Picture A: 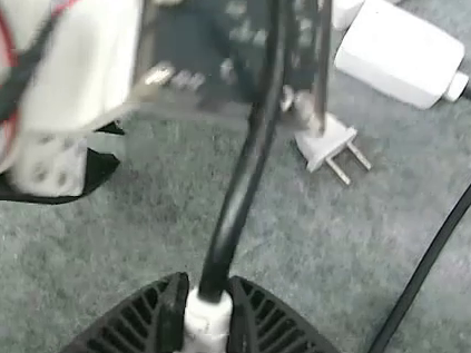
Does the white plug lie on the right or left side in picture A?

right

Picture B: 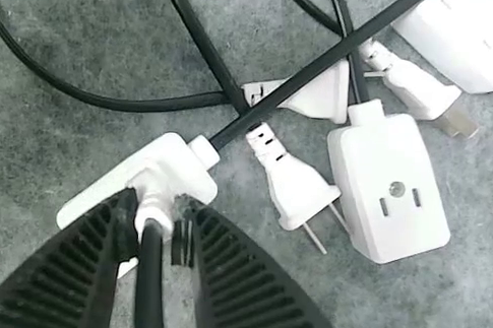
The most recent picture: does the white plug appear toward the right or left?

left

